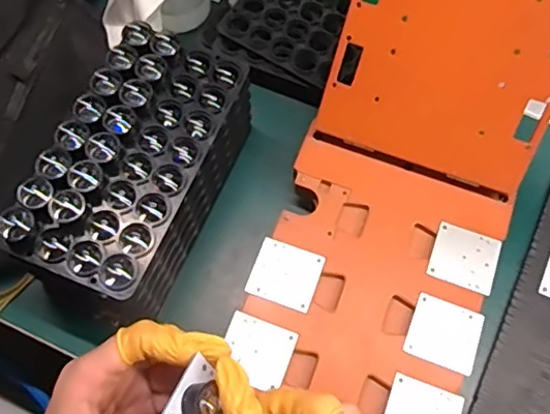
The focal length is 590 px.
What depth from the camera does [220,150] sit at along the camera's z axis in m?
0.454

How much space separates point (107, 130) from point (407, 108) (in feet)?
0.722

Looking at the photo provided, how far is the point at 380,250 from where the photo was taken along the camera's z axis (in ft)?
1.442

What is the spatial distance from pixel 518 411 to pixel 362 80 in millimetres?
267

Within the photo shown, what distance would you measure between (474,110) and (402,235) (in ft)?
0.346

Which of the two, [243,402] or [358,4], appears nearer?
[243,402]

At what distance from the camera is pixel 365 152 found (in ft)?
1.533

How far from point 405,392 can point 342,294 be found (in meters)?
0.079

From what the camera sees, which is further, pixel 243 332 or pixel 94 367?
pixel 243 332

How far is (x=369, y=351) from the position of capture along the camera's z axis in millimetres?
411

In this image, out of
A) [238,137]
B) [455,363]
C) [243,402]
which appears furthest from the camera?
[238,137]

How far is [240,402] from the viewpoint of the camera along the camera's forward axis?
27.7cm

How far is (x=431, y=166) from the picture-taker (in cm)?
45.3

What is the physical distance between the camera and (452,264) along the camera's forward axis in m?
0.434

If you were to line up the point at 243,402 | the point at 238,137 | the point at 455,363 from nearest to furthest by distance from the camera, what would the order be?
1. the point at 243,402
2. the point at 455,363
3. the point at 238,137

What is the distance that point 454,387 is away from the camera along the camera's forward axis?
15.74 inches

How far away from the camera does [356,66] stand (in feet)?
1.441

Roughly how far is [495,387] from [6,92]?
458 millimetres

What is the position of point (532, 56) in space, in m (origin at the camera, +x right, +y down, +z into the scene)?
(0.178, -0.104, 0.405)

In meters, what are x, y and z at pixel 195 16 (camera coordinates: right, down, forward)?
(-0.074, -0.177, 0.546)

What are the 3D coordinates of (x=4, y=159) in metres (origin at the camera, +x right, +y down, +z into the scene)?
(-0.228, -0.040, 0.495)

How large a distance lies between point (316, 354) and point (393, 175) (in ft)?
0.500

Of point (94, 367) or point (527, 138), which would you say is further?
point (527, 138)
